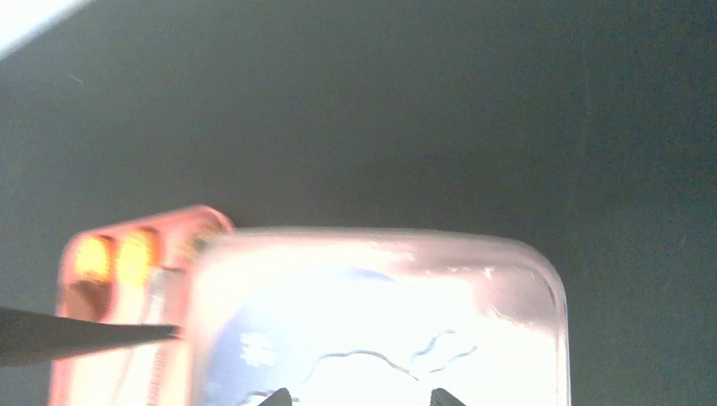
Operator: Which of point column 478, row 85 and point column 50, row 271 is at the front, depth-wise?
Robot: Between point column 478, row 85 and point column 50, row 271, the lens is nearest to point column 478, row 85.
Operator: How far does point column 393, row 56 sit from point column 50, row 271? A rough figure will do.
Robot: The direct distance between point column 50, row 271 and point column 393, row 56 works out to 42 cm.
Operator: I wonder if point column 278, row 33 is further away from the camera than point column 331, row 138. Write 1 for yes and 0 for no.
Robot: 1
Operator: Measure how much further back point column 393, row 56 is relative to point column 686, row 149. A rough figure will do.
Robot: Subtracting the depth of point column 686, row 149 from that of point column 393, row 56 gives 8 cm.
Operator: Looking at this photo, what's the depth of point column 626, row 379? A rough figure will do.
Robot: Along the camera's viewing axis, point column 626, row 379 is 17 cm out.
